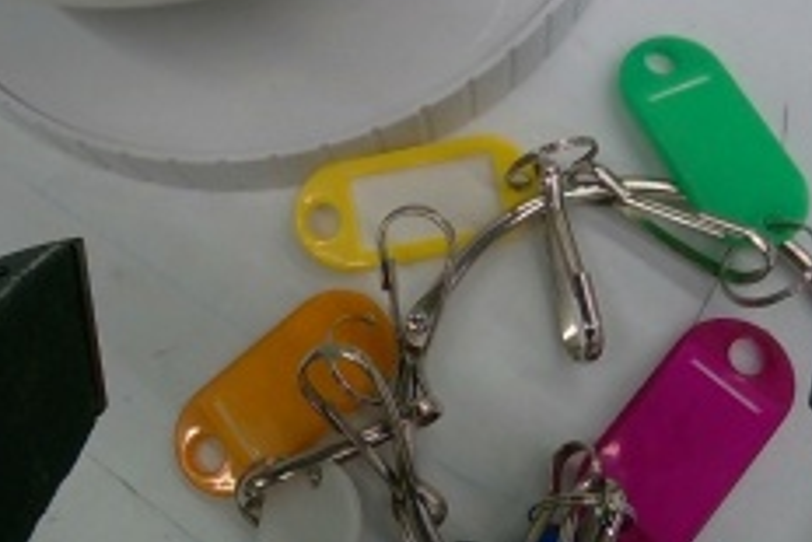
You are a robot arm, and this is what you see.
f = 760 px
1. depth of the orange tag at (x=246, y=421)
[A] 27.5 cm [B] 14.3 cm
B
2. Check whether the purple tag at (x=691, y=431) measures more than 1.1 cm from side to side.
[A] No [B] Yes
B
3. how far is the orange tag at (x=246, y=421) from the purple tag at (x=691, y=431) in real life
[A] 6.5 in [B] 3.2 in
B
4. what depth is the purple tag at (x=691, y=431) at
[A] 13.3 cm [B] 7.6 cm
A
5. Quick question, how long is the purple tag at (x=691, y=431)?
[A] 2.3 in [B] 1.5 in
B
